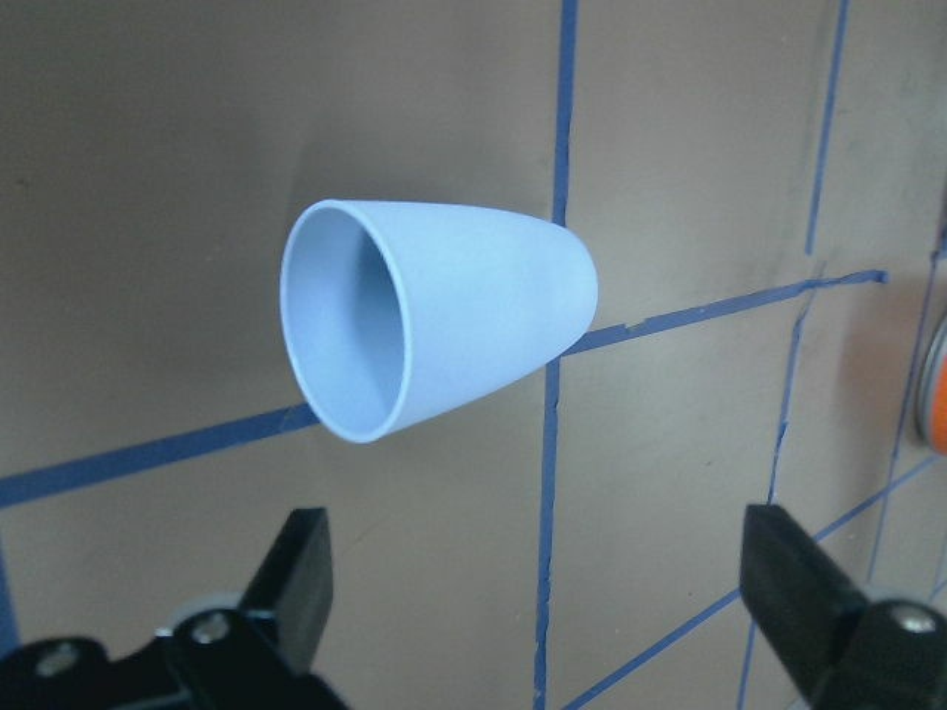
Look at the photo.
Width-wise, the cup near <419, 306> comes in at 0.072m.
